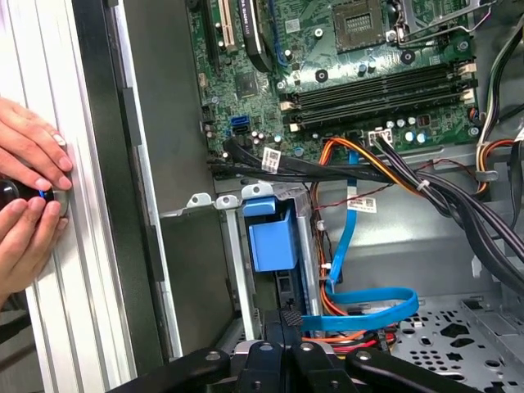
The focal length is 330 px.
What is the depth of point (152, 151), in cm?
18.7
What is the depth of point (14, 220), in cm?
34.1
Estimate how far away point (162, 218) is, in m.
0.185
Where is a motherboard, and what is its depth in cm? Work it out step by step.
Pixel: (297, 74)
Endpoints: (198, 80), (475, 80)
Size in the image = 475 - 198 = 277 px
Physical size ≈ 24.2 cm
Depth = focal length · physical size / size in the image = 330 · 24.2 / 277 = 28.8 cm
